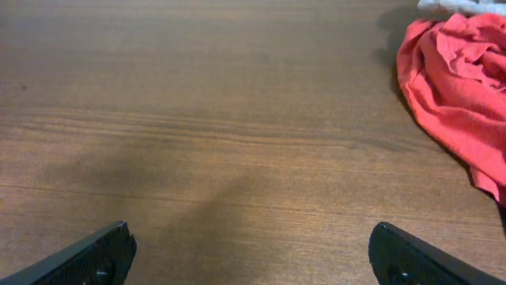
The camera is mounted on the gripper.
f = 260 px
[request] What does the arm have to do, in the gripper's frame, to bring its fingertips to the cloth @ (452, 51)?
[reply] right by 21.4 centimeters, up by 4.6 centimeters, forward by 21.6 centimeters
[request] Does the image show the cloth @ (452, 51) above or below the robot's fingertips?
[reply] above
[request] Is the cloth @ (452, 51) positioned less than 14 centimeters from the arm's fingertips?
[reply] nope
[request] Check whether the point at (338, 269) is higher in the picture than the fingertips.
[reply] nope
